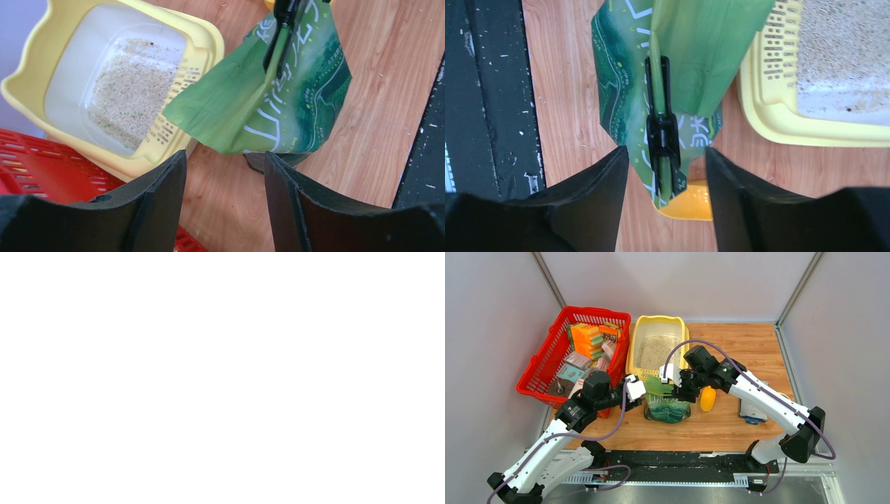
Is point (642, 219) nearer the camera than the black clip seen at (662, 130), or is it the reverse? black clip seen at (662, 130)
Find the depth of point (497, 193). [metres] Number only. 0.34
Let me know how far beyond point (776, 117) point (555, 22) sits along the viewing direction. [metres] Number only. 0.04
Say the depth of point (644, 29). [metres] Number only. 0.17
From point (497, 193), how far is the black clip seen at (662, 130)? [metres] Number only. 0.32
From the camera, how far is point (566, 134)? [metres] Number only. 0.34
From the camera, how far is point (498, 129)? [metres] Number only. 0.32
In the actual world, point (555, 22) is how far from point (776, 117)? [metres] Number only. 0.31
